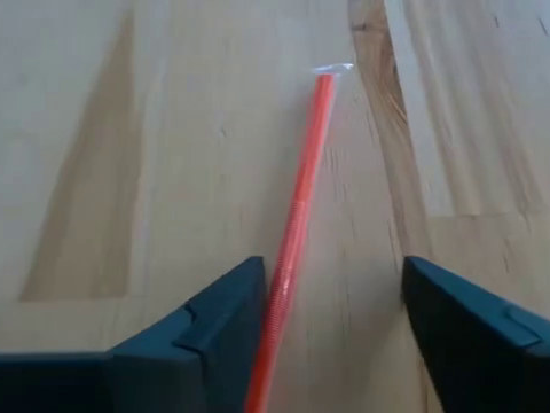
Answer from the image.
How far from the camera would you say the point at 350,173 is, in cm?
10.4 cm.
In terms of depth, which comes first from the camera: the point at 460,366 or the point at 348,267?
The point at 460,366.
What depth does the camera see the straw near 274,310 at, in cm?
9.3 cm.
